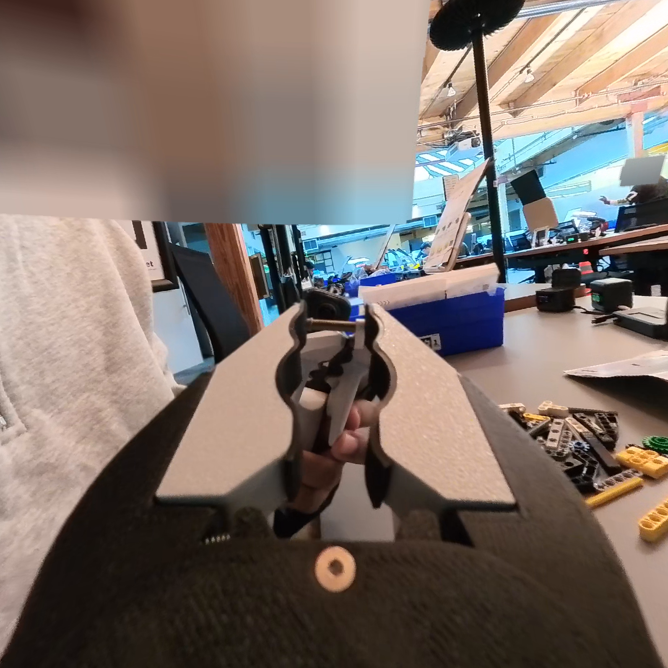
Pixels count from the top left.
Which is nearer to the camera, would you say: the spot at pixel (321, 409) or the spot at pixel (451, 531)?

The spot at pixel (451, 531)

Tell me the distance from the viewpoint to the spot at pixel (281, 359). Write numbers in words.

Ninety-eight millimetres

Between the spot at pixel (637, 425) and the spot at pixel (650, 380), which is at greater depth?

The spot at pixel (650, 380)

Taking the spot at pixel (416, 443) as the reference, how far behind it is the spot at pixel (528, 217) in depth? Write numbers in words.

Two thousand five hundred eighty-eight millimetres

